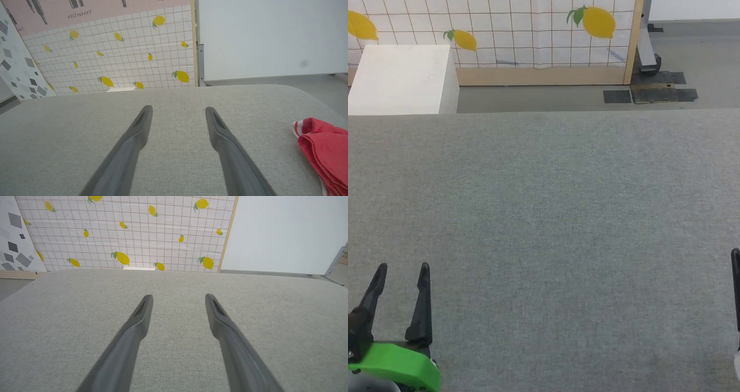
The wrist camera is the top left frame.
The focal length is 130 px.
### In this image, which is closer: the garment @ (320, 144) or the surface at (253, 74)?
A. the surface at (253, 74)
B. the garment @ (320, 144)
B.

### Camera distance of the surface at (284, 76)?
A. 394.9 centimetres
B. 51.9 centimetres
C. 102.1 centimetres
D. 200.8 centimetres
C.

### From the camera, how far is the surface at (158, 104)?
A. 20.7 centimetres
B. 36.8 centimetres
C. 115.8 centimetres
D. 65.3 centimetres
B.

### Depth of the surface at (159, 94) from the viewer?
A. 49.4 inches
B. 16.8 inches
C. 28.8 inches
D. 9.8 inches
B.

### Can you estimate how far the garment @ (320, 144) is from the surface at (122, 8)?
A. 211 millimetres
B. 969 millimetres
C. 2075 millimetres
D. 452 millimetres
B.

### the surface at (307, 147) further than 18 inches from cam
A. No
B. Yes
A.

